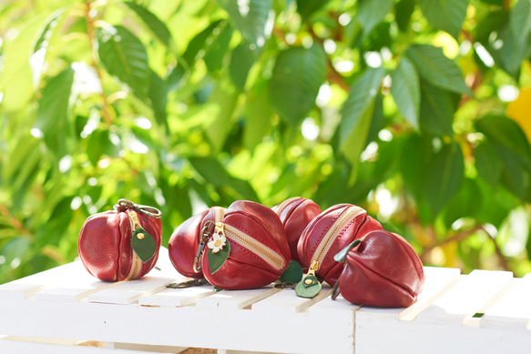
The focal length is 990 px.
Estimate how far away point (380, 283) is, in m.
0.859
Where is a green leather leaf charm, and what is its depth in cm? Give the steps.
Pixel: (218, 257)
Endpoints: (210, 272), (229, 243)
Span in pixels = √((229 - 210)² + (272 - 243)²) = 35 px
Actual span ≈ 3.2 cm
Depth = focal length · actual span / span in pixels = 990 · 3.2 / 35 = 90.5 cm
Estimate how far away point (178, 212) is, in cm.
143.6
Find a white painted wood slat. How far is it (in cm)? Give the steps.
Pixel: (466, 298)
Endpoints: (419, 321), (509, 272)
Span in pixels = √((509 - 419)² + (321 - 272)²) = 102 px
Actual span ≈ 9.5 cm
Depth = focal length · actual span / span in pixels = 990 · 9.5 / 102 = 92.2 cm
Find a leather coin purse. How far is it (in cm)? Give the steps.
Pixel: (330, 244)
Endpoints: (297, 293), (356, 206)
Span in pixels = √((356 - 297)² + (293 - 206)²) = 105 px
Actual span ≈ 10.0 cm
Depth = focal length · actual span / span in pixels = 990 · 10.0 / 105 = 94.3 cm
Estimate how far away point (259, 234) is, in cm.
94.2
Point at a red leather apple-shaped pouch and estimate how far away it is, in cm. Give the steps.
Pixel: (380, 271)
Endpoints: (342, 269), (423, 273)
Span in pixels = √((423 - 342)² + (273 - 269)²) = 81 px
Actual span ≈ 7.1 cm
Depth = focal length · actual span / span in pixels = 990 · 7.1 / 81 = 86.8 cm
